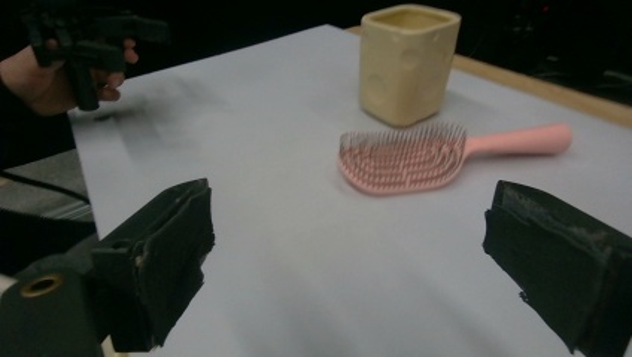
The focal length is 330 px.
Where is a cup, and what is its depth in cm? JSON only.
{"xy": [409, 34], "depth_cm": 29.9}
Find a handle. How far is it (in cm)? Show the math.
Location: (540, 140)
Endpoints: (468, 139), (571, 139)
Span in pixels = 571 - 468 = 103 px
Real span: about 9.6 cm
Distance = focal length * real span / span in pixels = 330 * 9.6 / 103 = 30.8 cm
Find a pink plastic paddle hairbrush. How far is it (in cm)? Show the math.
Location: (398, 161)
Endpoints: (340, 166), (571, 140)
Span in pixels = sqrt((571 - 340)^2 + (166 - 140)^2) = 232 px
Real span: about 22.2 cm
Distance = focal length * real span / span in pixels = 330 * 22.2 / 232 = 31.6 cm
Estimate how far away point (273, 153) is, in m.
0.352
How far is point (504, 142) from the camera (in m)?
0.307
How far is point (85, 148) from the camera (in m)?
0.385
